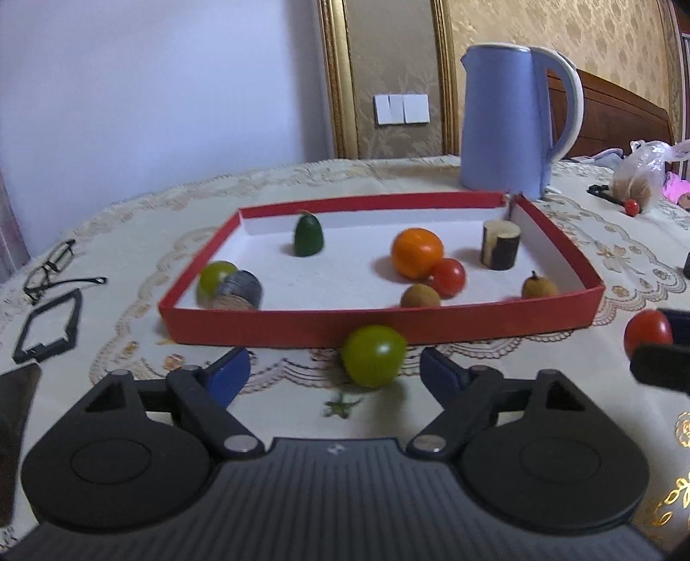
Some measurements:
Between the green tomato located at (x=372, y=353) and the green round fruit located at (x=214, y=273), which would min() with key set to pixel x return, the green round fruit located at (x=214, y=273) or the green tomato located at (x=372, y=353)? the green round fruit
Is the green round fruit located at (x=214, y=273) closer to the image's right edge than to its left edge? no
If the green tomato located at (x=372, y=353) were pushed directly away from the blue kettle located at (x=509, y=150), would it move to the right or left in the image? left
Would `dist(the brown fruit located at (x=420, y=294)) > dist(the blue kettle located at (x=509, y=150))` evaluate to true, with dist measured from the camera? no
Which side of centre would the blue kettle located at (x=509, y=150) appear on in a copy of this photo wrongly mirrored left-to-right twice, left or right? right
